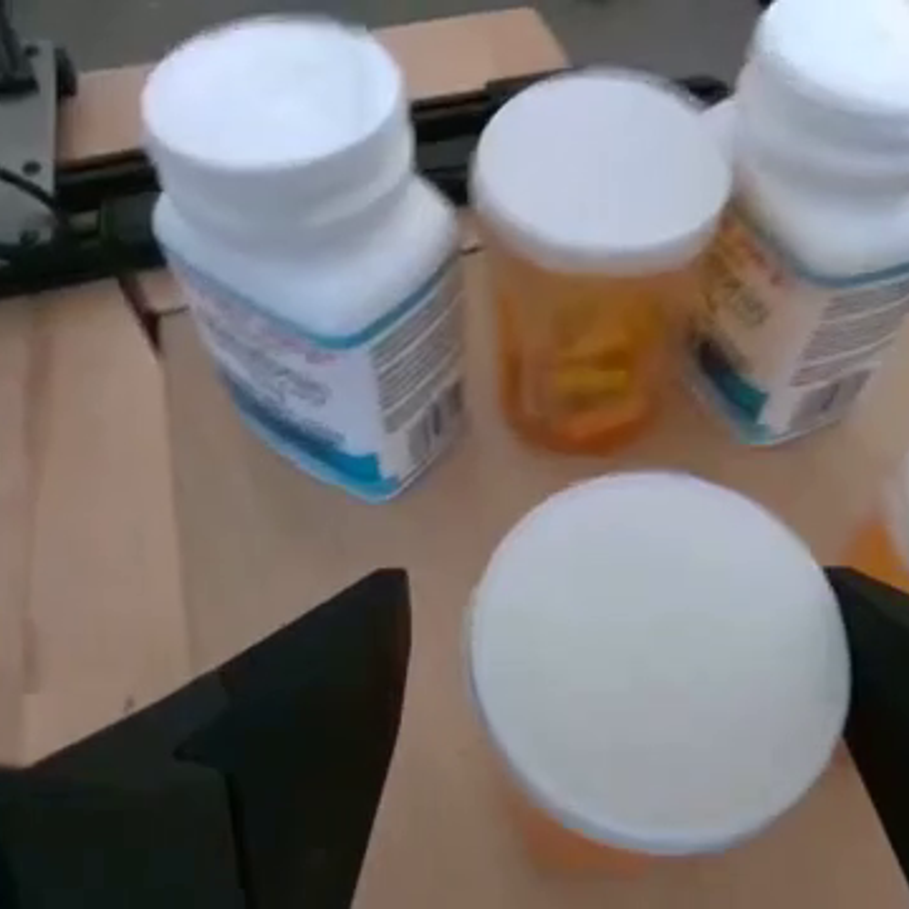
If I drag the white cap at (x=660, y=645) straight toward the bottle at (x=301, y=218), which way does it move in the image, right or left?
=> Left.
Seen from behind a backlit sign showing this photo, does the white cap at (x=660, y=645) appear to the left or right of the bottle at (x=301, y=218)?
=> Left.
